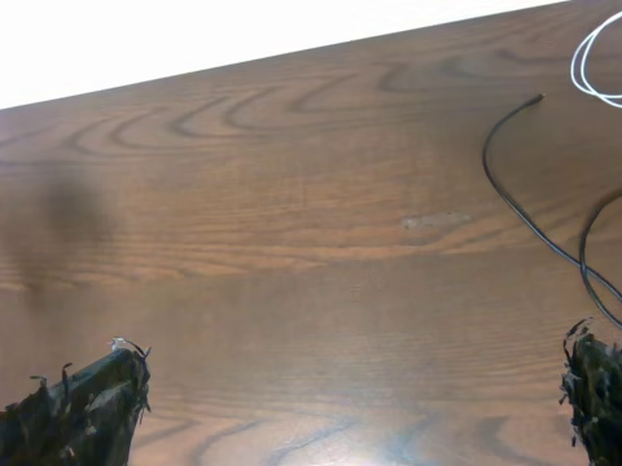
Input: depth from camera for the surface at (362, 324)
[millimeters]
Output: Estimated at 496 millimeters.
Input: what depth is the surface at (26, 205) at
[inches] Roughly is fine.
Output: That's 28 inches.
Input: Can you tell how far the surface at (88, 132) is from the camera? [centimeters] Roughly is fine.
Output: Around 73 centimeters.
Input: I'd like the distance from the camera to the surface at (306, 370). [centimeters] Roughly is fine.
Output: Maybe 50 centimeters.
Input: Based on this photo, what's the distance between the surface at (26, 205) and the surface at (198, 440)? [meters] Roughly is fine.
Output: ~0.48 meters
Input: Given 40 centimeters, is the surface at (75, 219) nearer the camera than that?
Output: no
